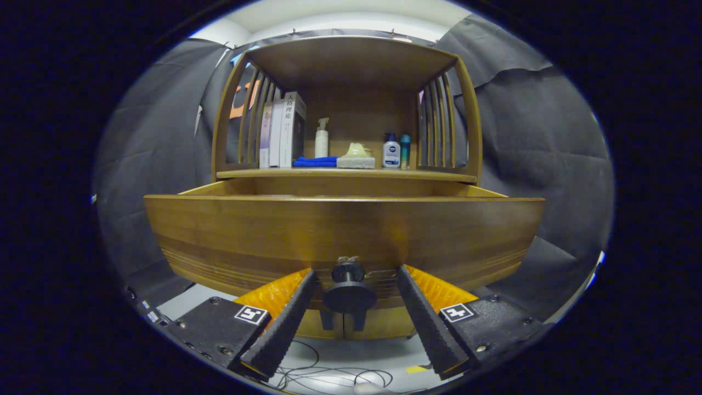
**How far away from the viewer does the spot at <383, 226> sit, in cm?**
13.1

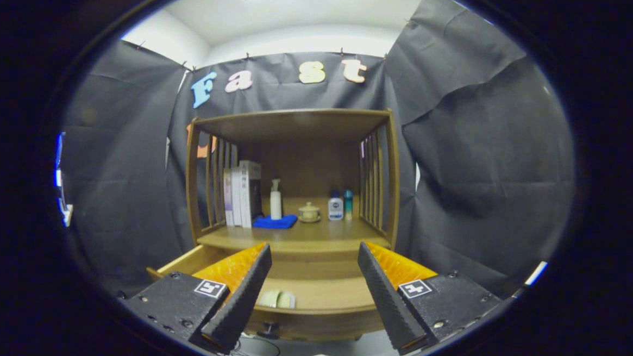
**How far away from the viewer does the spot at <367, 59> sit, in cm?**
108.6

